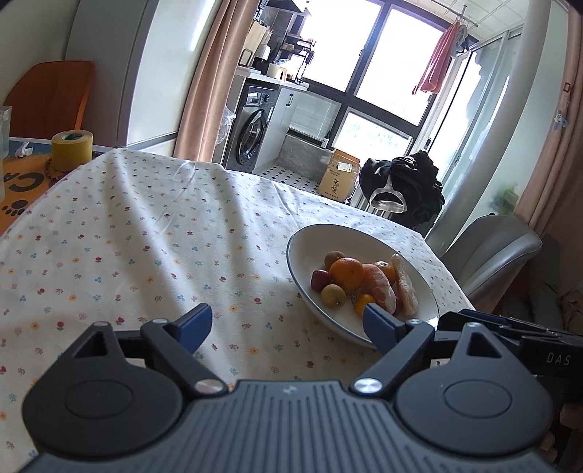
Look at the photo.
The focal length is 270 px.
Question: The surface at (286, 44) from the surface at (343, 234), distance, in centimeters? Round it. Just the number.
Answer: 278

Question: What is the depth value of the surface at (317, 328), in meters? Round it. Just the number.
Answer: 0.27

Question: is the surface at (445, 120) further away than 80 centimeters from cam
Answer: yes

